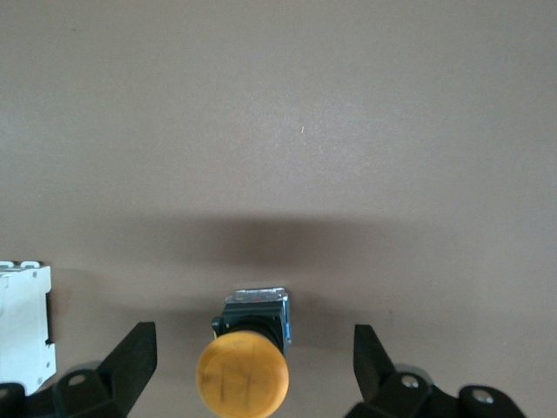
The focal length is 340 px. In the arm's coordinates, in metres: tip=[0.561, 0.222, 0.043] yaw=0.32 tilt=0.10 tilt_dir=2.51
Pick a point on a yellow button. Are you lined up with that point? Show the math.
Yellow button: at (243, 376)
Where the gripper would land: (258, 333)
Offset right in the image ≈ -0.003 m
Offset up in the image ≈ -0.008 m
Image right, in the arm's axes = (cos(yaw), sin(yaw)) = (cos(0.32), sin(0.32)) = (0.949, 0.315)
Image up, in the arm's axes = (-sin(yaw), cos(yaw)) = (-0.315, 0.949)
Move = offset right · image right + offset up · image up = -0.003 · (0.949, 0.315) + (-0.008) · (-0.315, 0.949) = (0.000, -0.009) m
New position = tip + move = (0.561, 0.222) + (0.000, -0.009) = (0.561, 0.213) m
Distance to move = √(0.000² + (-0.009)²) = 0.009 m
Lined up (within 0.02 m)? 0.009 < 0.02, so yes
